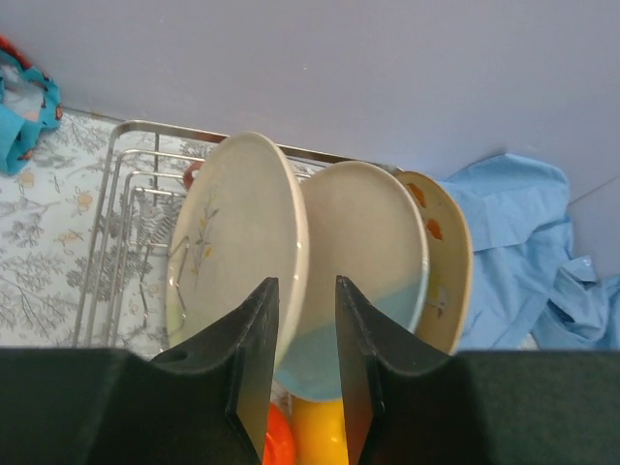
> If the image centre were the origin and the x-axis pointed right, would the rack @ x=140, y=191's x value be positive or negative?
Negative.
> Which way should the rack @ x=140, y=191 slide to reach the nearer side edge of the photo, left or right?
Left.
